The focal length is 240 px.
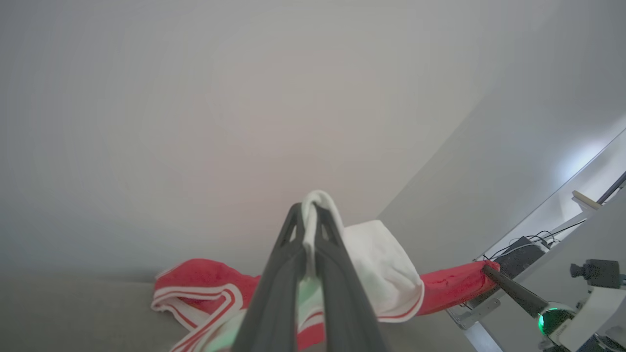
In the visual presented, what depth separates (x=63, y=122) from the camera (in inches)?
10.67

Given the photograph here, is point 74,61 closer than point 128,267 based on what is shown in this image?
Yes

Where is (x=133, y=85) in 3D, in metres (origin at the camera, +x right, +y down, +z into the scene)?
(-0.212, -0.094, 0.279)

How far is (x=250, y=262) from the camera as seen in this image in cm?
49.7

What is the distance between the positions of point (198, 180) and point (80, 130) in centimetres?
15.2

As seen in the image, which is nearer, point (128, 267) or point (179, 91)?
point (179, 91)

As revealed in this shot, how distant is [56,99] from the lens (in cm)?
25.8

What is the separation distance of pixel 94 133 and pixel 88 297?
0.625ft

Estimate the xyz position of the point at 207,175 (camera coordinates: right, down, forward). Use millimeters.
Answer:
(-164, 16, 372)

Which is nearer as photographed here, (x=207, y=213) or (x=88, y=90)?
(x=88, y=90)

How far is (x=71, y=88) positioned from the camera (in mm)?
259

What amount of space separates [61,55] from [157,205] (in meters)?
0.220

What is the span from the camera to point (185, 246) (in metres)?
0.418

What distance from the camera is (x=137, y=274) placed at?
402 mm

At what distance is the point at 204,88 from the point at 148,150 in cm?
11.7

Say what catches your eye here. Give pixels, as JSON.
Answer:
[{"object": "garment", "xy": [205, 278]}, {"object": "white sleeve", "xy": [381, 264]}]

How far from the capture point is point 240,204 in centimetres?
42.1

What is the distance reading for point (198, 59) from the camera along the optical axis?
289 mm
